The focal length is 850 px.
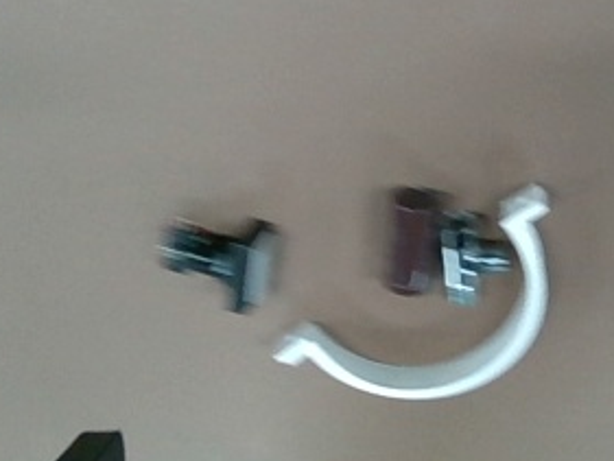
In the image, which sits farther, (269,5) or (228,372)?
(228,372)

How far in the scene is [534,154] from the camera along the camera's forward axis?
19.30 inches

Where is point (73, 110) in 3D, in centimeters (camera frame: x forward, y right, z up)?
(51.9, -13.6, 7.2)

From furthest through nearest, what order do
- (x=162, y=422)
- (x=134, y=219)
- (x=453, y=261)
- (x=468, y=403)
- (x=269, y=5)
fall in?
(x=162, y=422), (x=468, y=403), (x=134, y=219), (x=453, y=261), (x=269, y=5)

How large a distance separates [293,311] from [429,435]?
0.137 metres

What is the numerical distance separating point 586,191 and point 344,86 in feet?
0.524

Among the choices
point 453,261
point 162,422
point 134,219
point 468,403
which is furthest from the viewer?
point 162,422

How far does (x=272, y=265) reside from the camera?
55.3 centimetres

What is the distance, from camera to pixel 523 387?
575mm

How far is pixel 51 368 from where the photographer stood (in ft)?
2.028

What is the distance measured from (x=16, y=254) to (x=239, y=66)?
0.657 ft

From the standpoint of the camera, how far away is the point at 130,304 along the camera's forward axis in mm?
583

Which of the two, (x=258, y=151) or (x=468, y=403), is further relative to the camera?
(x=468, y=403)

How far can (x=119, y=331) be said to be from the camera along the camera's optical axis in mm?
595

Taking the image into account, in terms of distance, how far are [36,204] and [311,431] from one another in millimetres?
242

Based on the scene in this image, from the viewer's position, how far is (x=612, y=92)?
18.29 inches

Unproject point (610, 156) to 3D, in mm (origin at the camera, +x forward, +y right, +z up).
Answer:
(484, 181, 44)

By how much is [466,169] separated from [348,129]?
74 mm

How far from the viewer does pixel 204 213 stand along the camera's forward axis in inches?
21.30

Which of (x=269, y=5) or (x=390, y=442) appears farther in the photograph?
(x=390, y=442)

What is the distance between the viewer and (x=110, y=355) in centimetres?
60.6

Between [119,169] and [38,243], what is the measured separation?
80 mm

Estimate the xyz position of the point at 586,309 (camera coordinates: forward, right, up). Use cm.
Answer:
(53.7, 18.2, -5.1)
